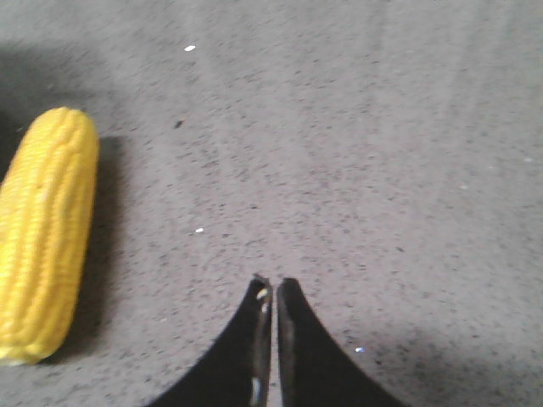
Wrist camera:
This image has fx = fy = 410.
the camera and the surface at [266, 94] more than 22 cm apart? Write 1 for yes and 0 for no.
1
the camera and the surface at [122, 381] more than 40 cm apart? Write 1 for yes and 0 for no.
0
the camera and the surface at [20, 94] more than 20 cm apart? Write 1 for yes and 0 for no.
1
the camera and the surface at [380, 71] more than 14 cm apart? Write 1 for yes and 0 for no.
1
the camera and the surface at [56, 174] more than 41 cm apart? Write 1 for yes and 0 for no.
0
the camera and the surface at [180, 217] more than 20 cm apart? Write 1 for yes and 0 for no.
1
